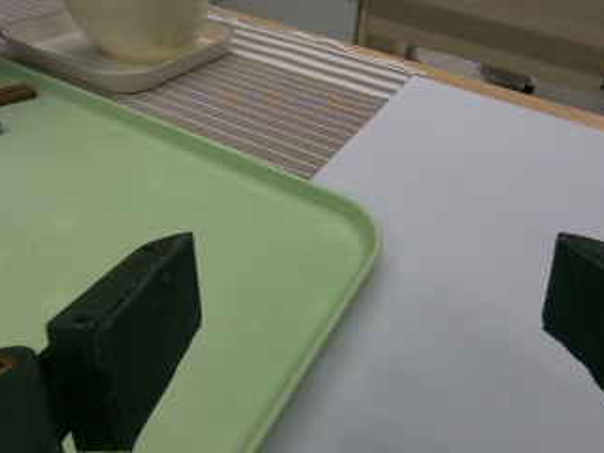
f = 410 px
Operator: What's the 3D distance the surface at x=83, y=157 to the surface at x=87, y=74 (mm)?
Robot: Roughly 100 mm in a straight line.
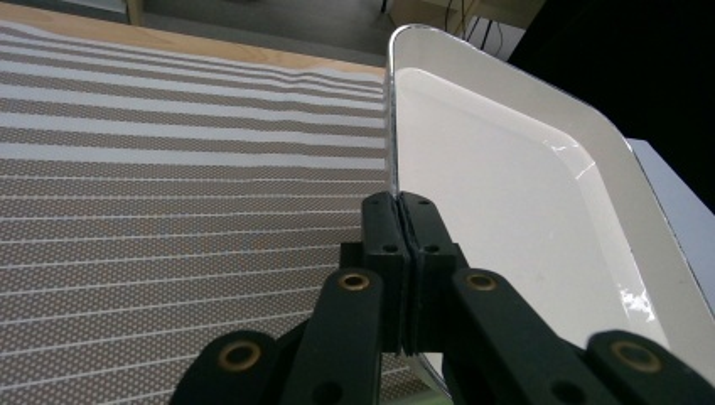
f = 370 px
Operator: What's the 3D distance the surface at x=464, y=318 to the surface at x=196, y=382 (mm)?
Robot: Roughly 44 mm in a straight line.
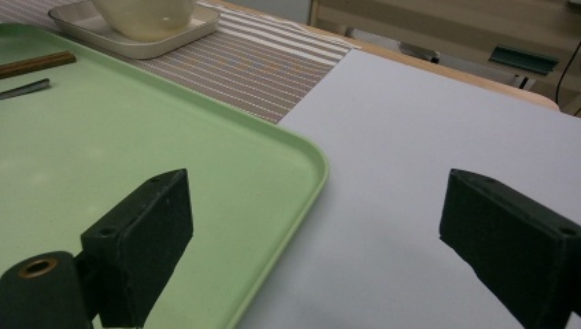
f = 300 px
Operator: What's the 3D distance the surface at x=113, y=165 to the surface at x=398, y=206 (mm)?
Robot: Roughly 191 mm in a straight line.
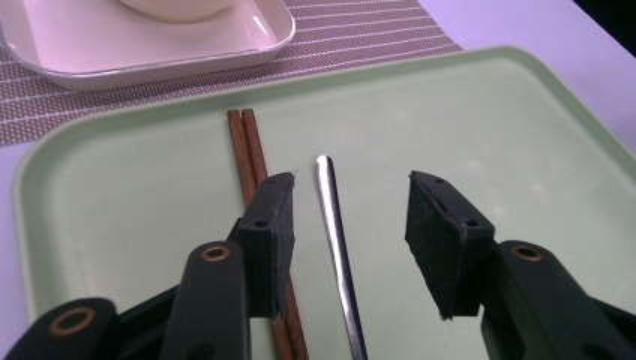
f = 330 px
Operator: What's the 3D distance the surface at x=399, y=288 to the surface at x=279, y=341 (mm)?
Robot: Roughly 64 mm in a straight line.
